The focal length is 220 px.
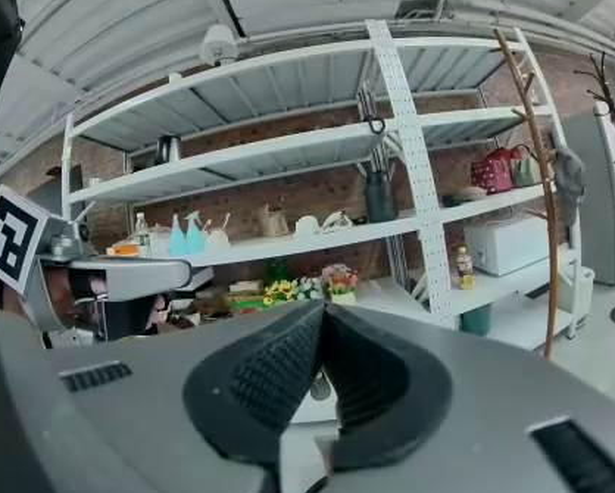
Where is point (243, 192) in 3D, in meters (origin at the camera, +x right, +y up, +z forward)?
(-0.459, 0.373, 1.528)

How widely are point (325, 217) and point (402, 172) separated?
619 millimetres

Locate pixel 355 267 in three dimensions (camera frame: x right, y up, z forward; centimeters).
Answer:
(32.9, -14.9, 154.8)

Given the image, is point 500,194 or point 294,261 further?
point 294,261

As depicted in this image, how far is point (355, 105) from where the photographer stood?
4.300 ft

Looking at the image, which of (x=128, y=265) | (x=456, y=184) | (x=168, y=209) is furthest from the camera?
(x=168, y=209)

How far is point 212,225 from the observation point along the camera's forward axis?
1.60 m

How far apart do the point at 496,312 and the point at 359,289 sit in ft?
3.31

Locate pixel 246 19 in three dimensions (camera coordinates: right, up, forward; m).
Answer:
(-0.477, 1.529, 1.039)

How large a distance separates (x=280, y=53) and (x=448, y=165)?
1338mm

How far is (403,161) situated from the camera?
83.5 centimetres

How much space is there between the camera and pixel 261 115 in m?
1.36

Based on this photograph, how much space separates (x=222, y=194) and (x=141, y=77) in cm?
138.4

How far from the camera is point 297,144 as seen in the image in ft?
2.66

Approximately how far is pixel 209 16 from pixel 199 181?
1466mm

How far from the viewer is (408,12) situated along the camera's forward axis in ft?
3.49

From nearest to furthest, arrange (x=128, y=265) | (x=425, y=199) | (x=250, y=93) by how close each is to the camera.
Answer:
(x=128, y=265), (x=425, y=199), (x=250, y=93)

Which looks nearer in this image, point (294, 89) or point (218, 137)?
point (294, 89)

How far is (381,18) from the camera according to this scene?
1.09 m

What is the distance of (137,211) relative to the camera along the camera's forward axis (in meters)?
1.62

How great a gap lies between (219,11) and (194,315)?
199.4cm

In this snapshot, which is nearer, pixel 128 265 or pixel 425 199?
pixel 128 265

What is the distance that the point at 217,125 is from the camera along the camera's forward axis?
1.40m
